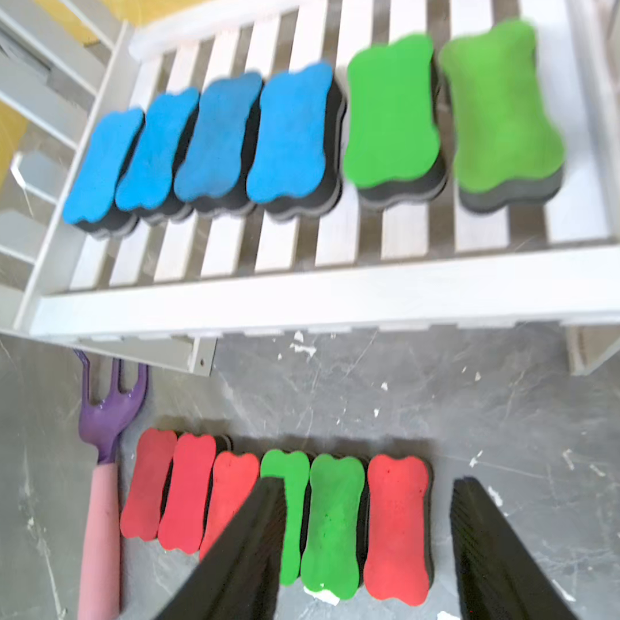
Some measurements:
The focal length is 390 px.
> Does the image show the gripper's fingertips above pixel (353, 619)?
yes
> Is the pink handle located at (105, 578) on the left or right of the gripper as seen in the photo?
left
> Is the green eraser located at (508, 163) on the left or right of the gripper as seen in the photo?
right
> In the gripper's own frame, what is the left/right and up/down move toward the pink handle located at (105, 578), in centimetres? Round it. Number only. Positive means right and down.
(-19, 22)
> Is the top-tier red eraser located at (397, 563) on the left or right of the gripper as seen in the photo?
right
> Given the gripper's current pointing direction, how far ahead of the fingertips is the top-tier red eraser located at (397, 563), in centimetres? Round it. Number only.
7
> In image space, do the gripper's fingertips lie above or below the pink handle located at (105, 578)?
above
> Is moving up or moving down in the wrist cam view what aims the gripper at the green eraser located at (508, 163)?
up
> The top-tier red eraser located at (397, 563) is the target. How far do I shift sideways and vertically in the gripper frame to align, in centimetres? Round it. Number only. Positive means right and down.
(2, 15)
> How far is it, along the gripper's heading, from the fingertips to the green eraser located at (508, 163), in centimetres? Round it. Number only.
8
